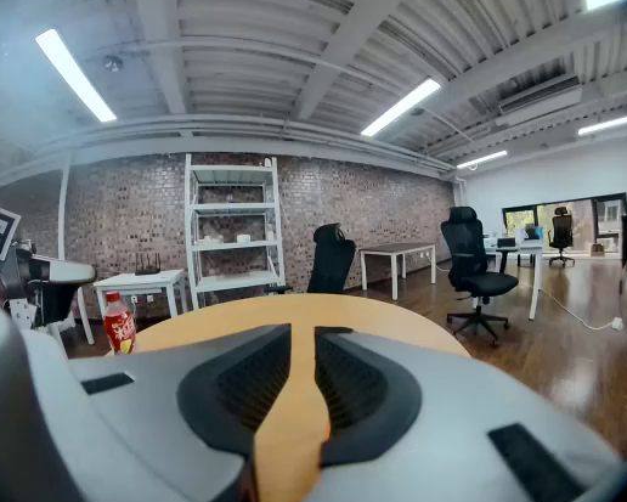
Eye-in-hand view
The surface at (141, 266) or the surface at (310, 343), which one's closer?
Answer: the surface at (310, 343)
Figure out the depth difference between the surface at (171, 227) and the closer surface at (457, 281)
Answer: 0.49 m
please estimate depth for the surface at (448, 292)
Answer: 2.31 m
